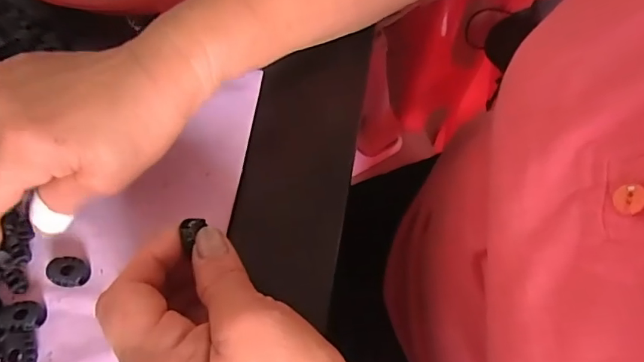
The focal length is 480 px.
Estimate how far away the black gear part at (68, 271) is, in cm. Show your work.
Endpoints: (45, 271), (91, 271)
True size ~ 2.6 cm
Size in the image = 91 - 45 = 46 px
Depth = focal length * true size / size in the image = 480 * 2.6 / 46 = 27.1 cm
